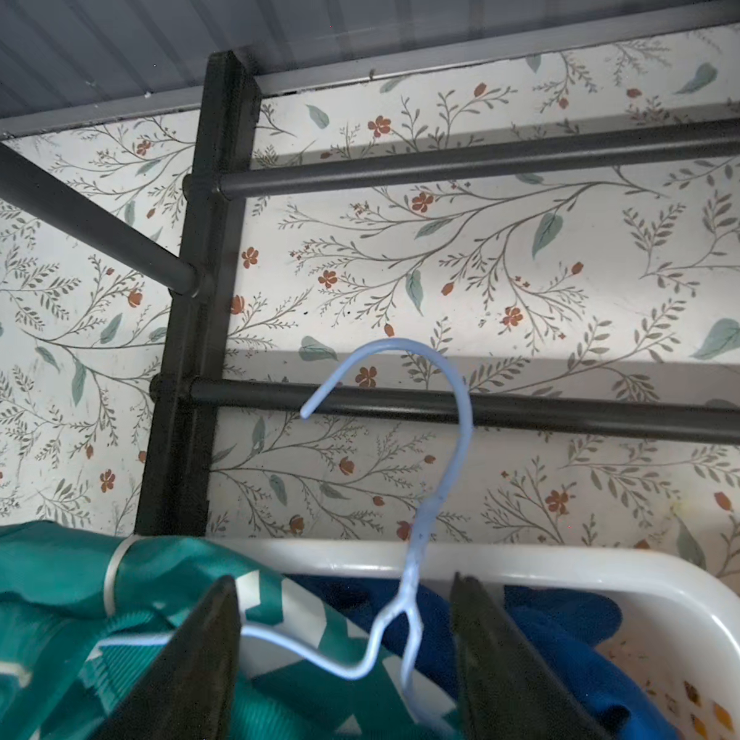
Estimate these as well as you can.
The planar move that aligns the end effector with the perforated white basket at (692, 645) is 13 cm to the right and 7 cm down.
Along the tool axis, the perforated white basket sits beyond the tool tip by 3 cm.
